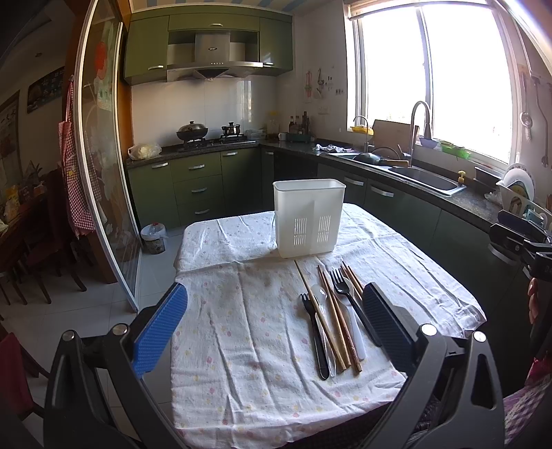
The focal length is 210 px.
Next: the spot at pixel (340, 183) or the spot at pixel (314, 92), which is closer to the camera?
[a] the spot at pixel (314, 92)
[b] the spot at pixel (340, 183)
Answer:
b
140 cm: is the spot at pixel (441, 249) farther than that from the camera?
[a] No
[b] Yes
Answer:
a
Between the spot at pixel (275, 274) and the spot at pixel (314, 92), how far is it?
[a] 725.7 cm
[b] 203.8 cm
[c] 384.6 cm
Answer:
b
Which is at a greater distance from the camera, the spot at pixel (150, 181) or the spot at pixel (202, 241)?
[a] the spot at pixel (202, 241)
[b] the spot at pixel (150, 181)
Answer:
b
